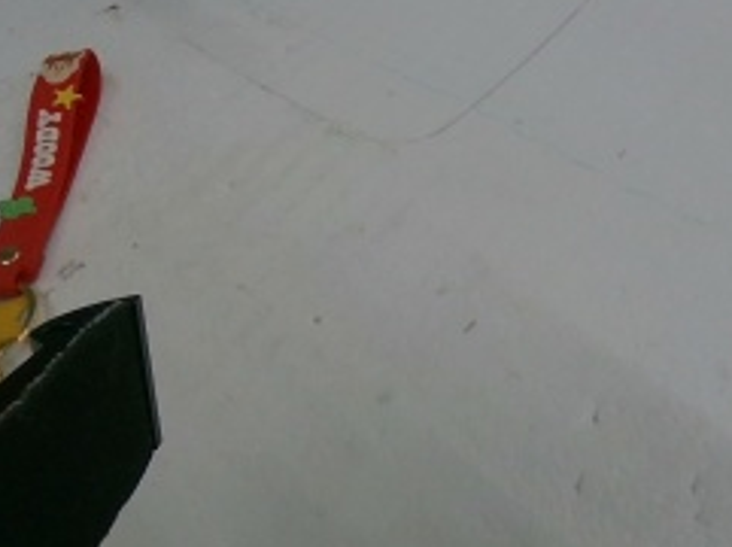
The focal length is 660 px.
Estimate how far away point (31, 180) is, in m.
0.222
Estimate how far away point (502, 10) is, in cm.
27.5
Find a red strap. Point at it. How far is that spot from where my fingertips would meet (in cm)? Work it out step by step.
Where the fingertips would meet: pixel (446, 344), depth ≈ 11.2 cm
Red strap: pixel (62, 104), depth ≈ 23.3 cm
Forward = object depth − fingertip depth = 23.3 − 11.2 = 12.1 cm
Right of the fingertips ≈ -12.7 cm
Down from the fingertips ≈ -7.6 cm
Distance = √(forward² + right² + down²) = √(12.1² + (-12.7)² + (-7.6)²) = 19.1 cm
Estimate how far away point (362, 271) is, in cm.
20.3
